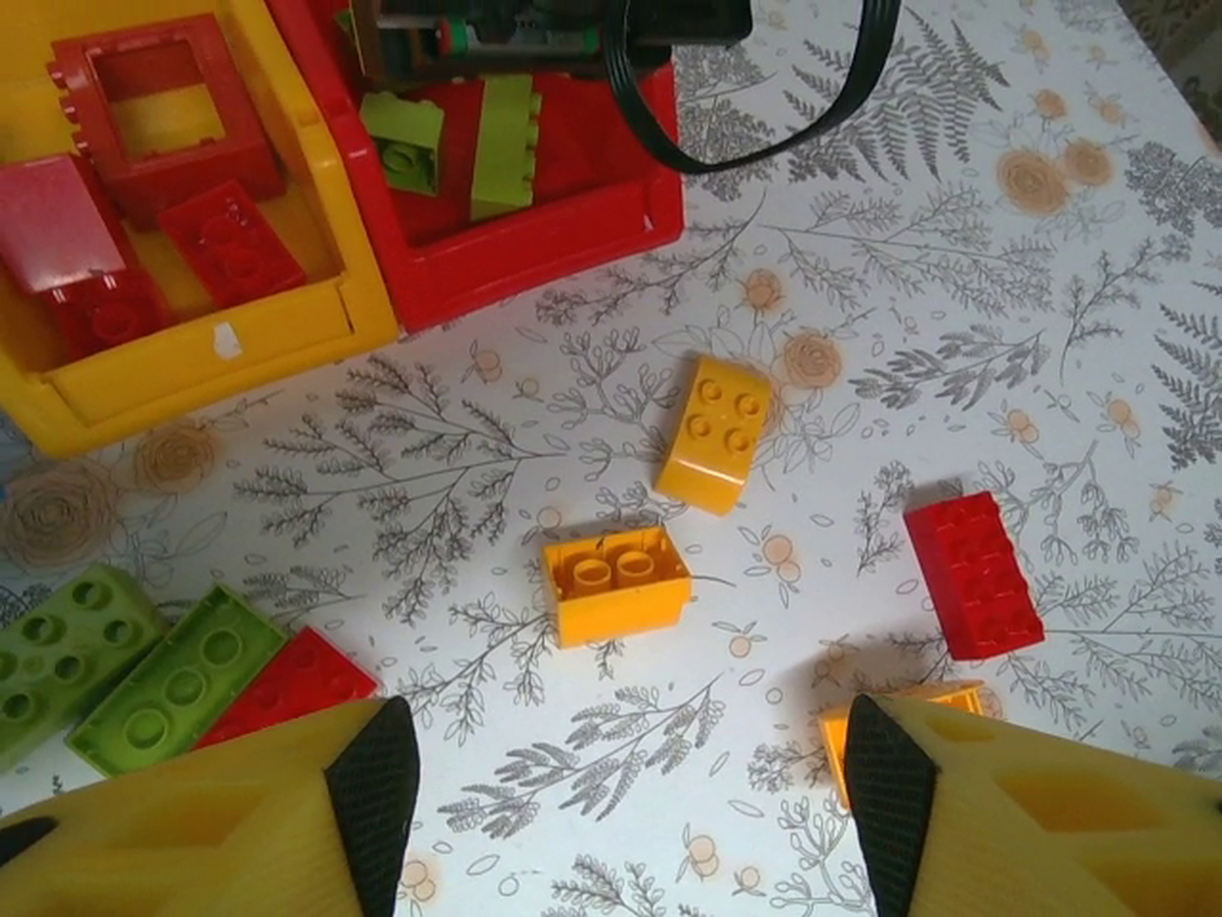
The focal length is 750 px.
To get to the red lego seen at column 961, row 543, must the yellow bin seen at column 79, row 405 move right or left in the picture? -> right
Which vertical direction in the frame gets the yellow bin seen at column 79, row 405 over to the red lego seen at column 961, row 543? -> down
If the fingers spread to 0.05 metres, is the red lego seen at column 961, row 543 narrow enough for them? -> yep
